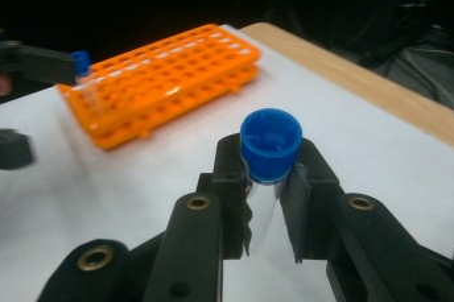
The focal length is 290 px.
### Which one would be too big for the other's tight-fitting case, the orange rack located at [166, 78] or the blue cap located at [271, 144]?
A) the blue cap
B) the orange rack
B

### If each were laid down on its own shelf, which would need the shorter shelf, the orange rack located at [166, 78] or the blue cap located at [271, 144]?
A) the blue cap
B) the orange rack
A

